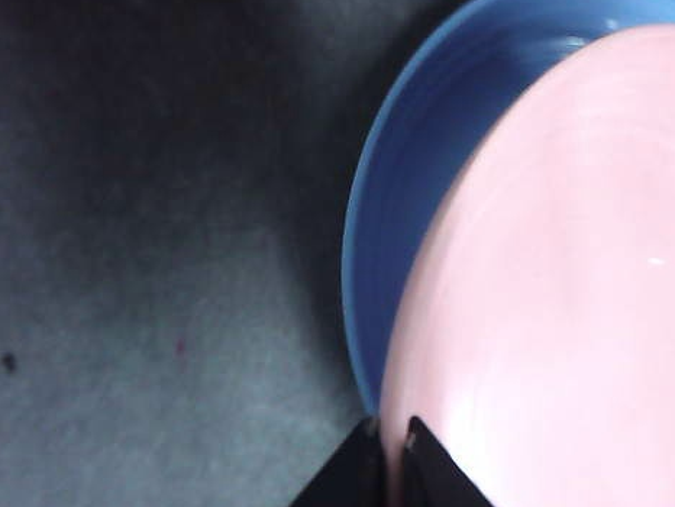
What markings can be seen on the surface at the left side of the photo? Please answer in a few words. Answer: A dark speck and a small reddish spot.
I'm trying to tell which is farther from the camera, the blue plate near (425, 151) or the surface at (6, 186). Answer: The blue plate near (425, 151)
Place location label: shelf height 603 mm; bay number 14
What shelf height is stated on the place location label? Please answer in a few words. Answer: 603 mm
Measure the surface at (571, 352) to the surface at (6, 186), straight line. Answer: Approximately 6.0 inches
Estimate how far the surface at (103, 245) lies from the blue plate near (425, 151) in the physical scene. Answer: Approximately 4.1 inches
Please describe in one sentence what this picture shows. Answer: A close view shows a pink, rounded dish overlapping a blue one on a dark greyish surface, with the dark tips of a gripper visible at the bottom edge.
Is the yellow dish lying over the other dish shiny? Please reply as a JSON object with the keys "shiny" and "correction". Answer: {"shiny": true, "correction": "The dish on top is pink, not yellow."}
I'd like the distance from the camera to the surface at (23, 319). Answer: Approximately 7.4 inches
